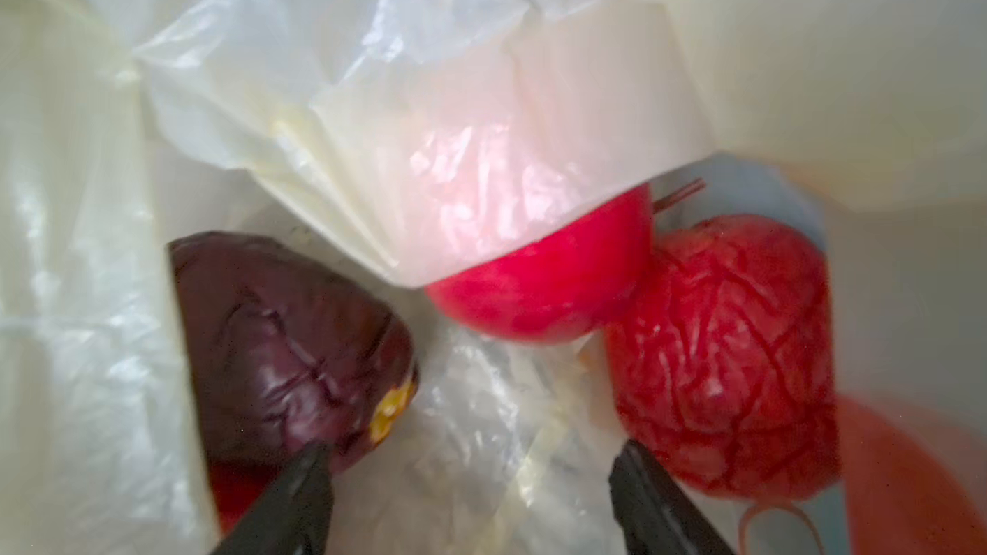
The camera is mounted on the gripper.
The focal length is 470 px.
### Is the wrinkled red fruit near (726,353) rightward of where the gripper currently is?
Yes

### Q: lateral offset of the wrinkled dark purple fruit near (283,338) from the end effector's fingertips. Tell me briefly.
Roughly 0.047 meters to the left.

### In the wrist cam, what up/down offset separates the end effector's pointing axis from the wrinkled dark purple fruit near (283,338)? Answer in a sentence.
Offset is 0.012 meters up.

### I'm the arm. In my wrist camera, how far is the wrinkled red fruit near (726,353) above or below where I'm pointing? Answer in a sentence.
Jog 0.014 meters up.

